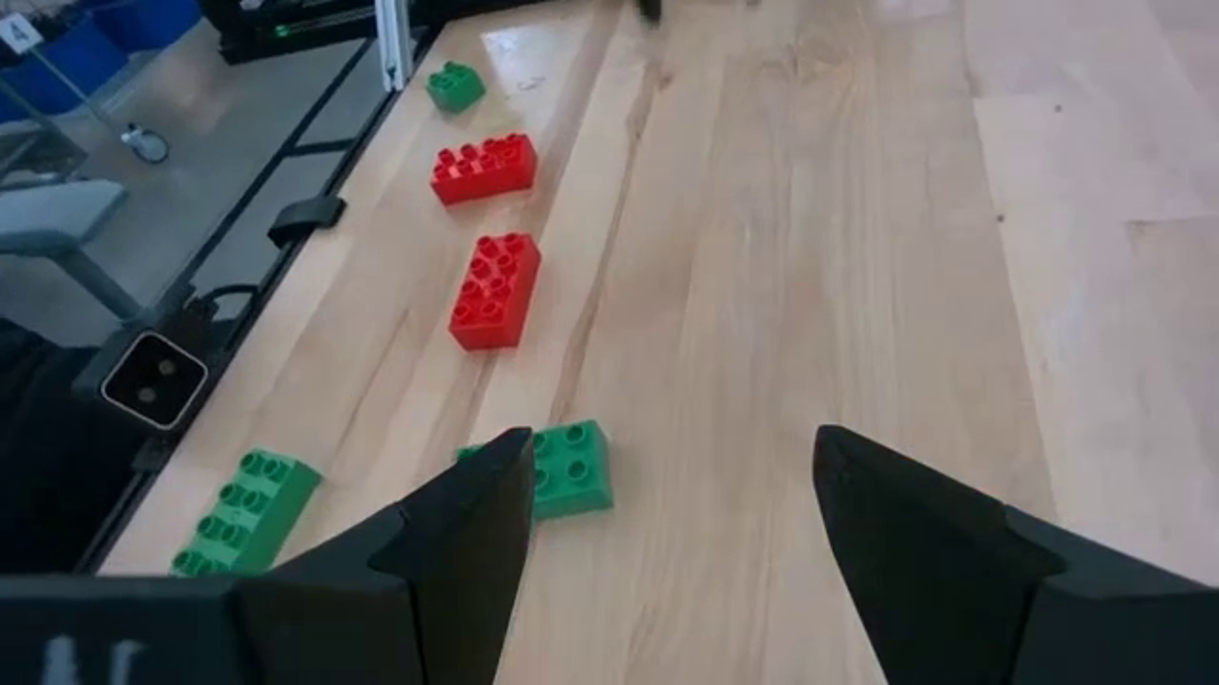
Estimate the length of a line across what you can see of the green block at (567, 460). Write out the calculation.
Real span ~ 3.6 cm
Opposite edges: (563, 424), (574, 513)
Span in pixels = sqrt((574 - 563)**2 + (513 - 424)**2) = 90 px
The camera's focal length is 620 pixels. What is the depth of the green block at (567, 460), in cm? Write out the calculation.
Distance from the camera = focal length * real span / span in pixels = 620 * 3.6 / 90 = 24.8 cm
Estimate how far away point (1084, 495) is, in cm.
20.5
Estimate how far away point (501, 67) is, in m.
0.499
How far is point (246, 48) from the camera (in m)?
0.658
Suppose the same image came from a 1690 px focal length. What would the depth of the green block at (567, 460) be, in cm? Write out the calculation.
Distance from the camera = focal length * real span / span in pixels = 1690 * 3.6 / 90 = 67.6 cm
